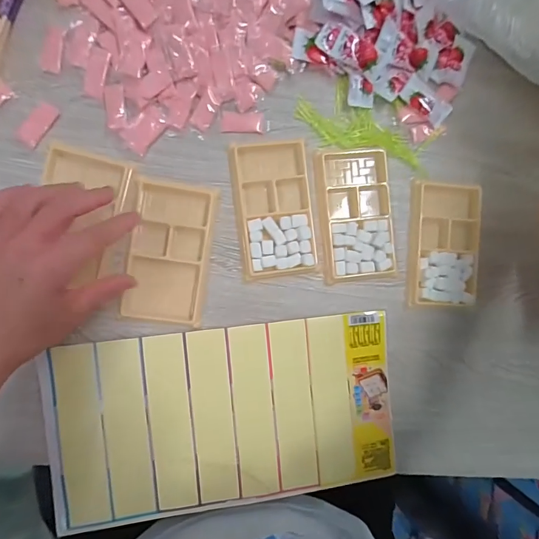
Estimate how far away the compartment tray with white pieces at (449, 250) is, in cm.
38.8
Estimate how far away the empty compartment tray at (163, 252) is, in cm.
34.7
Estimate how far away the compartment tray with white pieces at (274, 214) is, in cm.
36.1
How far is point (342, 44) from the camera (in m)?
0.350
